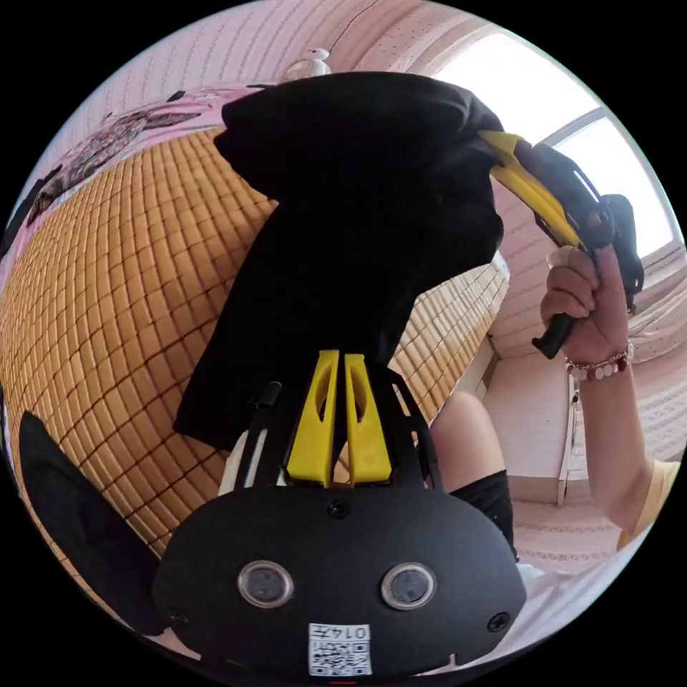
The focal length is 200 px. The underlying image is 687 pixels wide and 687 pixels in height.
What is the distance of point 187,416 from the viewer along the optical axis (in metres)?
0.141

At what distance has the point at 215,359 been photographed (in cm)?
16.5

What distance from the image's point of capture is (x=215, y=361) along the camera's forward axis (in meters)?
0.164
